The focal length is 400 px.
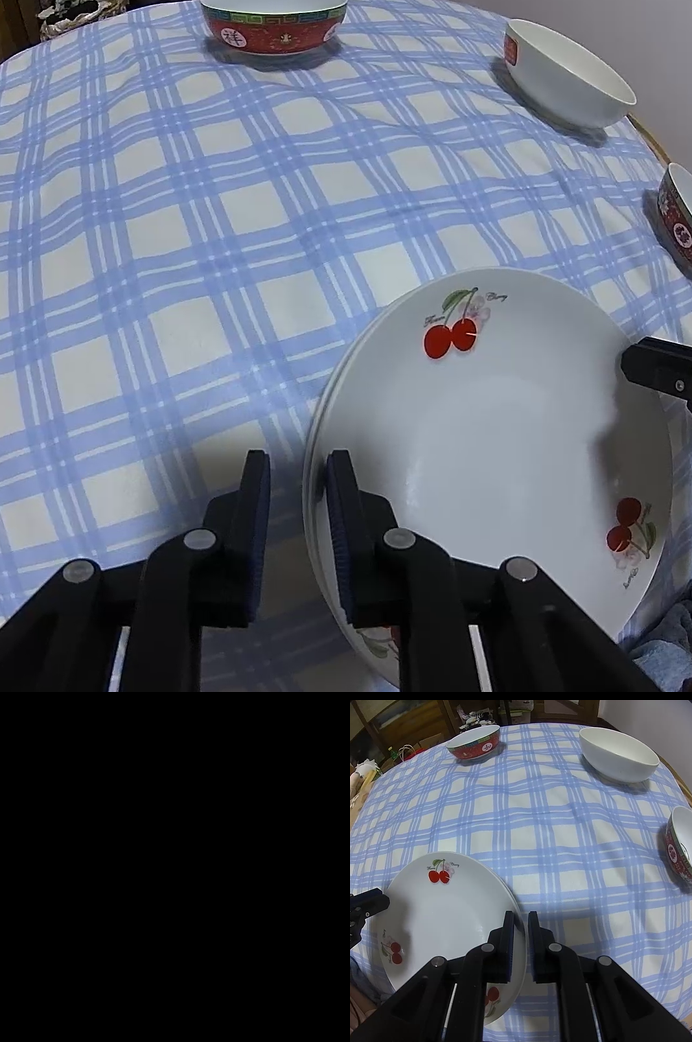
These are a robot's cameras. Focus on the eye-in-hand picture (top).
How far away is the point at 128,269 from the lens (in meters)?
0.163

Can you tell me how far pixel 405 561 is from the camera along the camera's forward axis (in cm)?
6.9

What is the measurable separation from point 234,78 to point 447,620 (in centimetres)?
29.6

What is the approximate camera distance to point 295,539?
0.143m

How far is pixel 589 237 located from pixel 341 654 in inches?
11.46

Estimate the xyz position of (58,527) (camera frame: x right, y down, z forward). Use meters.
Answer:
(-0.117, 0.076, 0.121)

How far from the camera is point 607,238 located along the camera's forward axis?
9.55 inches

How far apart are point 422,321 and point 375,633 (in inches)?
4.79

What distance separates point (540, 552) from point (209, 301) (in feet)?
0.627

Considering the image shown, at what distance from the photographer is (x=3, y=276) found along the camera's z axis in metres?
0.147

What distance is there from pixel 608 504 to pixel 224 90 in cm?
33.1

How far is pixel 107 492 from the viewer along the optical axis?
132mm

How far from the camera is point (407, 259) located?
0.642ft

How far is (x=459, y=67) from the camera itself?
0.960 ft

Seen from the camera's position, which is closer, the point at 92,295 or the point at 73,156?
the point at 92,295

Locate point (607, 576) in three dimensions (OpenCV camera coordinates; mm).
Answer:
(139, 114, 147)

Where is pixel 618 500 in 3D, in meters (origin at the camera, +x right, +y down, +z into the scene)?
(0.145, 0.077, 0.161)

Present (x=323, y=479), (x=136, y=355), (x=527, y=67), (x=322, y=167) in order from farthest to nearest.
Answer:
(x=527, y=67), (x=322, y=167), (x=136, y=355), (x=323, y=479)

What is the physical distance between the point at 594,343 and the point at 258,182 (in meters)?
0.192

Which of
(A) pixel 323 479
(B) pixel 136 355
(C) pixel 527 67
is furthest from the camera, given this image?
(C) pixel 527 67

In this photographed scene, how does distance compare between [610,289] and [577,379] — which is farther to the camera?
[610,289]

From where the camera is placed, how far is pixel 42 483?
125 mm

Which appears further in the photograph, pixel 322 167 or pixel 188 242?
pixel 322 167
